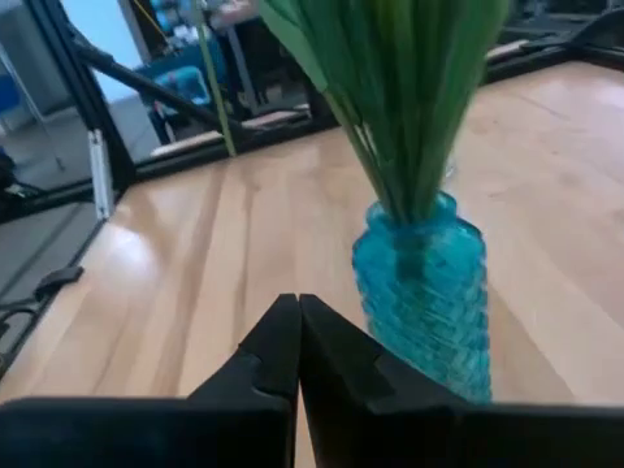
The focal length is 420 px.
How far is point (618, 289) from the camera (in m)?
0.264
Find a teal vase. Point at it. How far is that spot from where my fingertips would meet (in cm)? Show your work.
Where the fingertips would meet: pixel (302, 309), depth ≈ 10.9 cm
Teal vase: pixel (423, 306), depth ≈ 16.4 cm
Ahead = object depth − fingertip depth = 16.4 − 10.9 = 5.5 cm
Right of the fingertips ≈ 5.2 cm
Down from the fingertips ≈ 0.8 cm
Straight-line distance = √(ahead² + right² + down²) = √(5.5² + 5.2² + 0.8²) = 7.6 cm
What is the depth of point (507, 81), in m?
0.627
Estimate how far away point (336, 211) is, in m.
0.454
